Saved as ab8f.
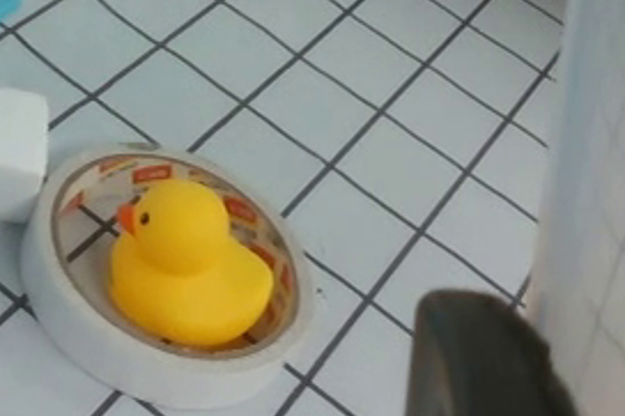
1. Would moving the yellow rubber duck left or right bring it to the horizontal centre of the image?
Right.
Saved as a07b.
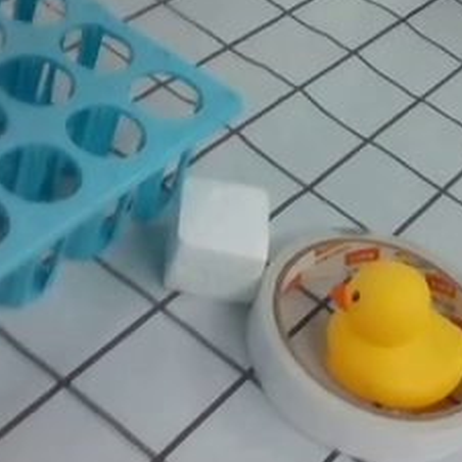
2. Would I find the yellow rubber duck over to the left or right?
Right.
